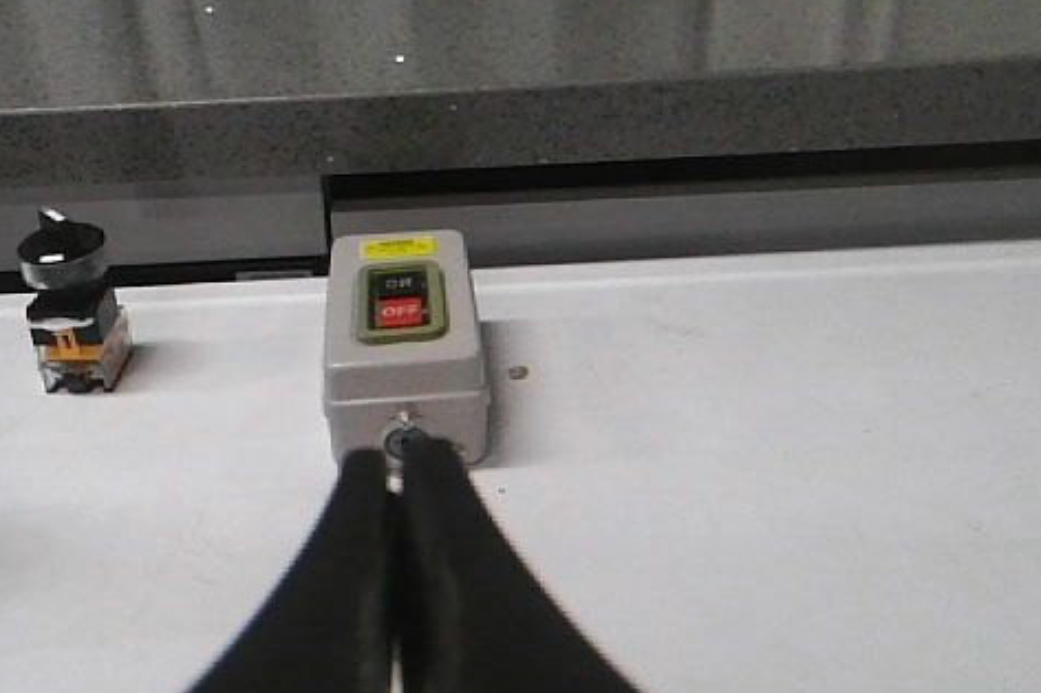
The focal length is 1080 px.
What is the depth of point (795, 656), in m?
0.314
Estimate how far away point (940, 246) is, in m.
0.522
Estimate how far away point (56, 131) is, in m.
0.493
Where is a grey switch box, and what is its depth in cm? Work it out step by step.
Location: (406, 367)
Endpoints: (324, 342), (481, 347)
Size in the image = √((481 − 324)² + (347 − 342)²) = 157 px
Real size ≈ 5.6 cm
Distance = focal length × real size ÷ size in the image = 1080 × 5.6 ÷ 157 = 38.5 cm
